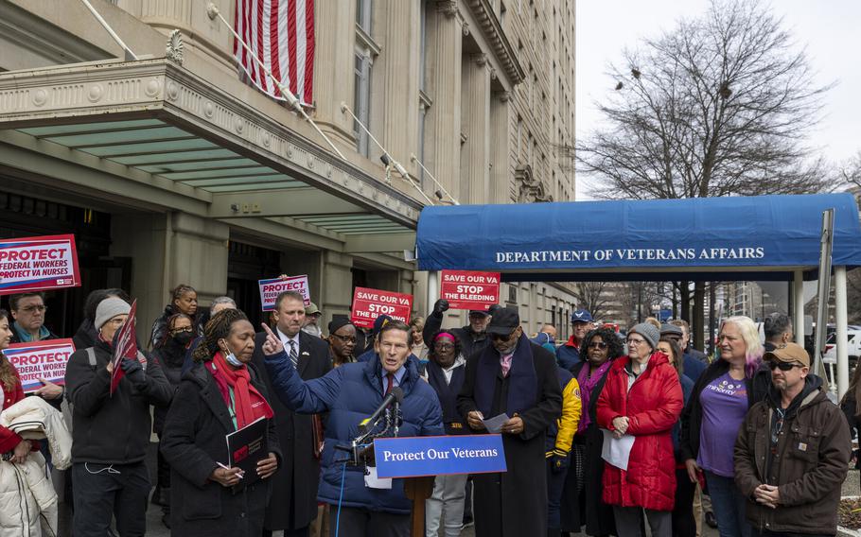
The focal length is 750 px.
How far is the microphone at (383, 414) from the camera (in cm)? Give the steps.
Edges: (392, 387), (392, 436)
Real size parallel to the image plane ≈ 26.0 cm
Size in pixels = 436 - 387 = 49 px
Distance = focal length · real size / size in pixels = 750 · 26.0 / 49 = 398.0 cm
